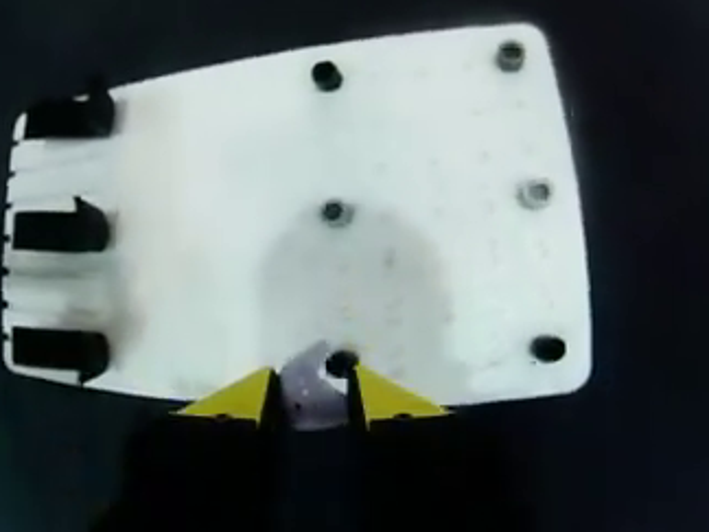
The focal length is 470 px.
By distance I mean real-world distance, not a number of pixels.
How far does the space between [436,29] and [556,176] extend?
8.6 centimetres

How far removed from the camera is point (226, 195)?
195 mm

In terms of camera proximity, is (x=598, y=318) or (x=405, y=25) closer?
(x=598, y=318)

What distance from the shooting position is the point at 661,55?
0.17 metres

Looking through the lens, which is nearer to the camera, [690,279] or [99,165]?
[690,279]

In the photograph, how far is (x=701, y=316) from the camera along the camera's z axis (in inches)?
6.38

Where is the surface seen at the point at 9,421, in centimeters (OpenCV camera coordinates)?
(-20.6, 10.3, 21.4)

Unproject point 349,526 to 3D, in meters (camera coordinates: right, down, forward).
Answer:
(-0.001, 0.116, 0.182)

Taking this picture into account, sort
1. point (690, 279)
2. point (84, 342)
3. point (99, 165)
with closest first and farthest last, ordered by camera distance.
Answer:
point (690, 279) → point (84, 342) → point (99, 165)

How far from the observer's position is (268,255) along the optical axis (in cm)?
19.0

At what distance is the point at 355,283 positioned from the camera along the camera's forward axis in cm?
18.3

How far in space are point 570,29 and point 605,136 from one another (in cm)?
5.5

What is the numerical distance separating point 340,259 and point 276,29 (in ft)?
0.39

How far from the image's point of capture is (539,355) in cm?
16.8

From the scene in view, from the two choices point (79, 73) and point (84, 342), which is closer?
point (84, 342)

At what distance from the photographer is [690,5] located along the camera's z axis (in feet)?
0.55

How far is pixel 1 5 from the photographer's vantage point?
9.73 inches

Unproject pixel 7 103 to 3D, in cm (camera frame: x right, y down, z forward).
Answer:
(-23.2, -10.1, 23.2)

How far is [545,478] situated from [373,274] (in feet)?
0.38

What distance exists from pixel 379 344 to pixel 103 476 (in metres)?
0.16

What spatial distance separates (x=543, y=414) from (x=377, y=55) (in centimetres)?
16.8

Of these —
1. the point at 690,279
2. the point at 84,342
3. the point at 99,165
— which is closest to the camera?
the point at 690,279

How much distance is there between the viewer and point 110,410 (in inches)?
7.99
